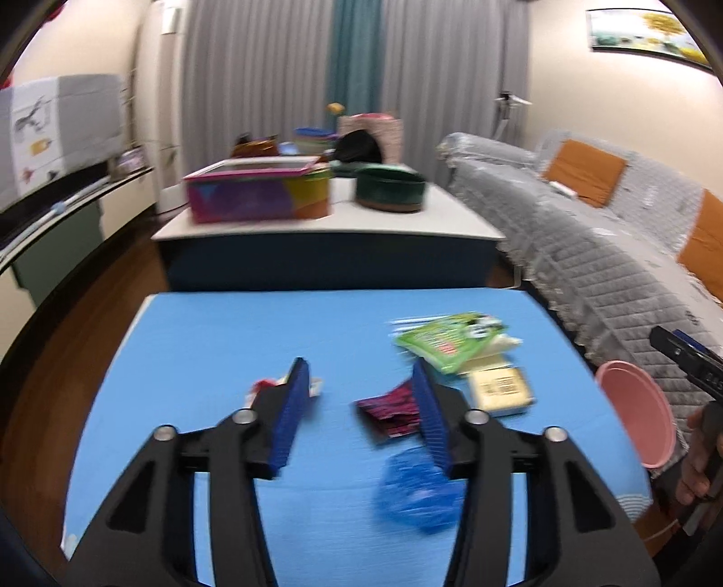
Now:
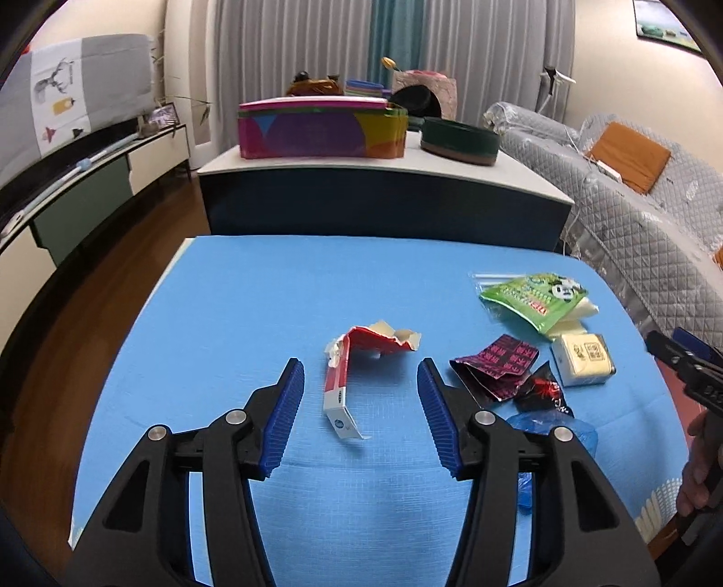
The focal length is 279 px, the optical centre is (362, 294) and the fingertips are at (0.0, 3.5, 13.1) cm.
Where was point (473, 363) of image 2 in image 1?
[374, 404]
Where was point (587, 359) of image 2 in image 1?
[499, 394]
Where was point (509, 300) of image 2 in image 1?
[421, 344]
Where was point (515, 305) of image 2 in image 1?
[426, 348]
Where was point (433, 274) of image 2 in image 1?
[353, 324]
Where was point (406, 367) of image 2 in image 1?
[316, 408]
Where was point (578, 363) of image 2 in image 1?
[485, 398]
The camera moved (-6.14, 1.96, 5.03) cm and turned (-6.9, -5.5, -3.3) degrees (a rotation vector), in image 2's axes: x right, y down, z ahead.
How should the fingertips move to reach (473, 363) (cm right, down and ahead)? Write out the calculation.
In image 1: (374, 404)
Lens distortion: too large to triangulate
Depth ≈ 21.0 cm
Right of the camera ≈ 9.1 cm
Down from the camera ≈ 5.6 cm
From the fingertips = (right, down, depth) - fingertips = (9.1, 5.6, 21.0) - (0.0, 3.5, 13.1) = (9.1, 2.1, 7.9) cm
Would the fingertips close on that exact spot? no
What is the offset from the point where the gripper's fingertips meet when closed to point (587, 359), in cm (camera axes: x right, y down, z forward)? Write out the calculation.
In image 1: (499, 394)
Lens distortion: too large to triangulate
Depth ≈ 20.6 cm
Right of the camera ≈ 22.7 cm
Down from the camera ≈ 6.6 cm
From the fingertips = (right, down, depth) - fingertips = (22.7, 6.6, 20.6) - (0.0, 3.5, 13.1) = (22.7, 3.1, 7.5) cm
Would the fingertips close on that exact spot? no
